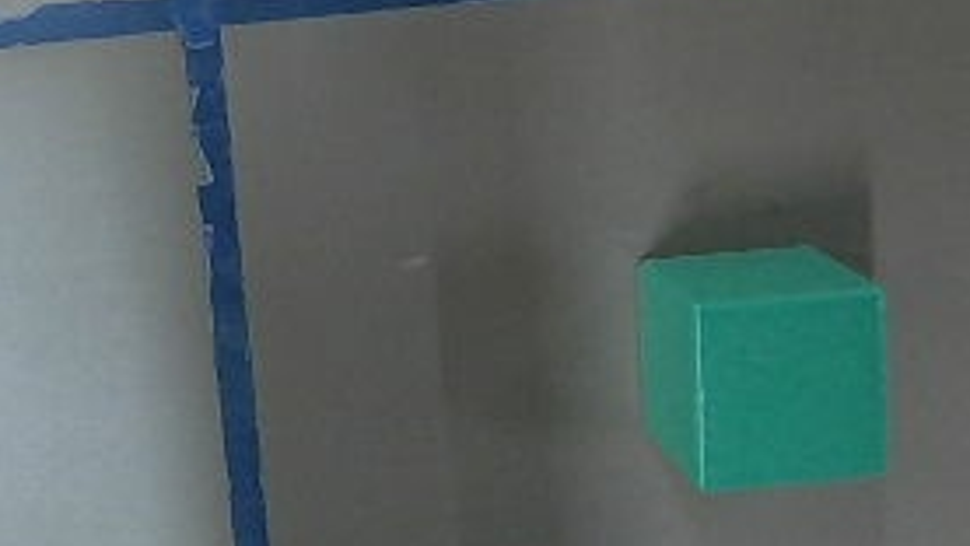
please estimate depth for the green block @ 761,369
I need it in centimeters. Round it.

40

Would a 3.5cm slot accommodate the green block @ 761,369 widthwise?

Nope

